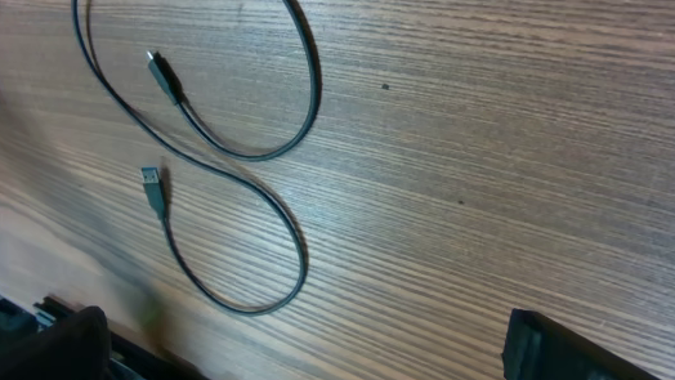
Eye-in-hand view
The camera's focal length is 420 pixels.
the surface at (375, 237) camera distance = 264 millimetres
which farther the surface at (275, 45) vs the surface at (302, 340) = the surface at (302, 340)
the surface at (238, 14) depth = 242 millimetres
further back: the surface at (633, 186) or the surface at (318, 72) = the surface at (318, 72)
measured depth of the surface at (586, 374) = 74 millimetres
